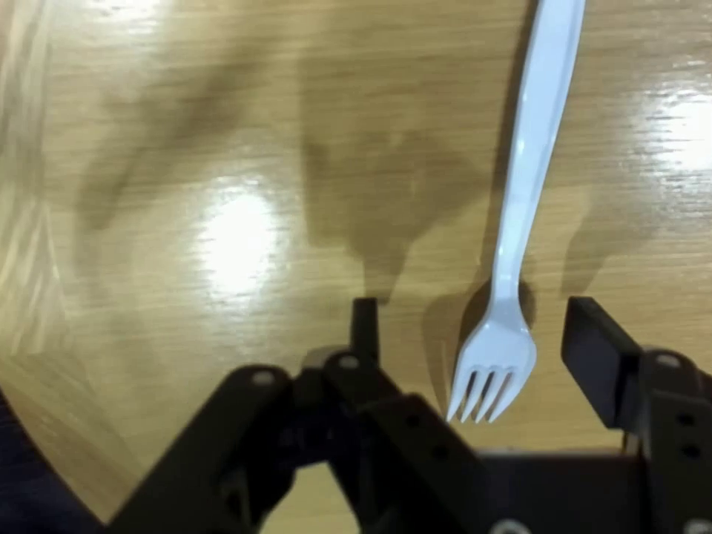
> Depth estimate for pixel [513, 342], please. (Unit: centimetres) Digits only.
17.7
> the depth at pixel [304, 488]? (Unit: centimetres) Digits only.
21.7
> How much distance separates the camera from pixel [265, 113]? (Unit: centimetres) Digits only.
15.4
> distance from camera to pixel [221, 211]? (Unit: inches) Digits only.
6.6
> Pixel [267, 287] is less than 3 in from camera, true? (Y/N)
N
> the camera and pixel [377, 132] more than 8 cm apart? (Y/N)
Y
